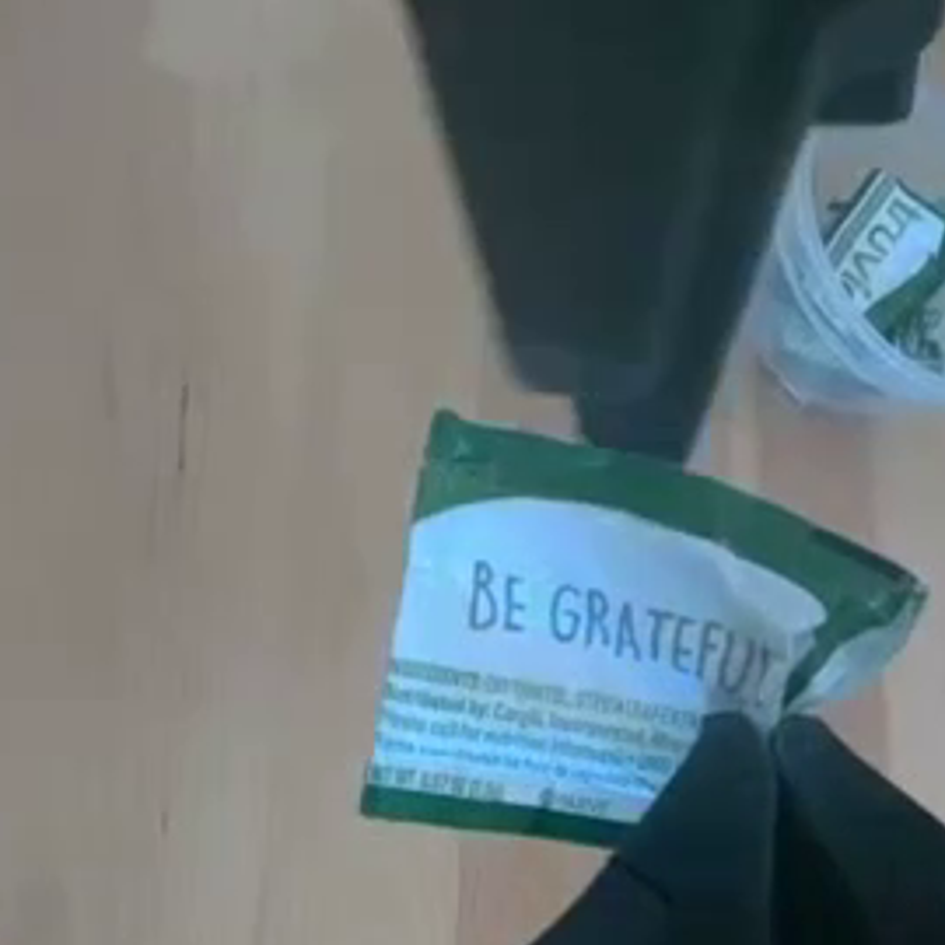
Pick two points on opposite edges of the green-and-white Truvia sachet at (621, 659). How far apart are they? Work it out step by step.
True size: about 4.2 cm
Edges: (402, 612), (823, 703)
Size in pixels = sqrt((823 - 402)^2 + (703 - 612)^2) = 431 px
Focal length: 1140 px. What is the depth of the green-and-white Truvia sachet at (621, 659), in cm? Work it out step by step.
Depth = focal length * true size / size in pixels = 1140 * 4.2 / 431 = 11.1 cm
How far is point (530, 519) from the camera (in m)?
0.109
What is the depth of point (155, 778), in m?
0.241
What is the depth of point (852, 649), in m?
0.117
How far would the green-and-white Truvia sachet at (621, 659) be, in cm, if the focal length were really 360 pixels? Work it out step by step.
Depth = focal length * true size / size in pixels = 360 * 4.2 / 431 = 3.5 cm
